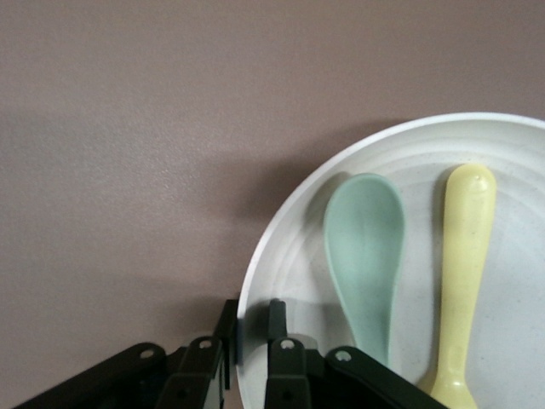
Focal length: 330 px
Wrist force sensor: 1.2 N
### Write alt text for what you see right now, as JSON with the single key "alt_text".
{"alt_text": "A black gripper at the edge of a white plate holding a pale green spoon and a pale yellow utensil."}

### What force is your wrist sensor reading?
1.2 N

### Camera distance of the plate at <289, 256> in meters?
Depth: 0.148 m.

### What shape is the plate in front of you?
Round, with a curved rim

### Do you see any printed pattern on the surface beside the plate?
No, the surface is a plain brownish-grey with no printed pattern.

